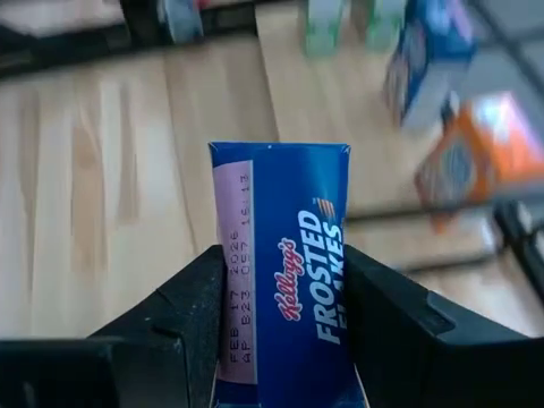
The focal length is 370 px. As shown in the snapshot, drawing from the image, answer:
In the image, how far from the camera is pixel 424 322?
0.214ft

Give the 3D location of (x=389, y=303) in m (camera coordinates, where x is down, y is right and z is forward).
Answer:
(0.019, 0.023, 0.074)

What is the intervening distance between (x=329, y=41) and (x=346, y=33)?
63mm

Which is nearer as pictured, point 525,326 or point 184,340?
point 184,340

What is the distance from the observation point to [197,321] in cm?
6.8

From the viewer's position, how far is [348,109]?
1.520ft

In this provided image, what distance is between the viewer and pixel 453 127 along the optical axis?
329 mm

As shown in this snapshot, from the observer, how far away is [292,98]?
1.548 ft

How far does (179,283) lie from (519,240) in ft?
1.47

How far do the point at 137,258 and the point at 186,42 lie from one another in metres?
0.35

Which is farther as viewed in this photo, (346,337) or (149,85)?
(149,85)

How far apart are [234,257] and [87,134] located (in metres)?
0.49

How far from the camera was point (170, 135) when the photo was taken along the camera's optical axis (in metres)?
0.50

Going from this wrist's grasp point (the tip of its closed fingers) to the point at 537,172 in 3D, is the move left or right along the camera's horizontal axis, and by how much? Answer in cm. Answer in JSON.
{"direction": "right", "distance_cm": 19.3}

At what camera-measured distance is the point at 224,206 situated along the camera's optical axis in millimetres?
98

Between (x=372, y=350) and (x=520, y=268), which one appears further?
(x=520, y=268)

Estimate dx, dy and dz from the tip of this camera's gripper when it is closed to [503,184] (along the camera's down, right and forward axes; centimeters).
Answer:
(-3.3, 17.2, 18.2)

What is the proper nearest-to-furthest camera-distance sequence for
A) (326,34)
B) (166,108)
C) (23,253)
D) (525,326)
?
1. (525,326)
2. (23,253)
3. (326,34)
4. (166,108)

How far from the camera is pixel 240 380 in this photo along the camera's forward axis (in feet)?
0.29

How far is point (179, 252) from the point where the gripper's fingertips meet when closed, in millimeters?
337

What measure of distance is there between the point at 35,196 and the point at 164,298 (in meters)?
0.48

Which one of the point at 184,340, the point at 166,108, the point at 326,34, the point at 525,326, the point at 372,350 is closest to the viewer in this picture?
the point at 184,340

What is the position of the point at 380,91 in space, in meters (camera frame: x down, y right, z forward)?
(-0.143, 0.137, 0.476)

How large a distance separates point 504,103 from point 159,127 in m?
0.40

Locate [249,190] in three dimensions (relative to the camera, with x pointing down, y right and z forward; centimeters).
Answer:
(-0.3, -0.6, 9.5)

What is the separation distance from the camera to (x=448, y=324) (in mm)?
65

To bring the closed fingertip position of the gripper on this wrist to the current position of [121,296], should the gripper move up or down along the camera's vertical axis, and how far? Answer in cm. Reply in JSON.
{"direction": "down", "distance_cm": 8.4}
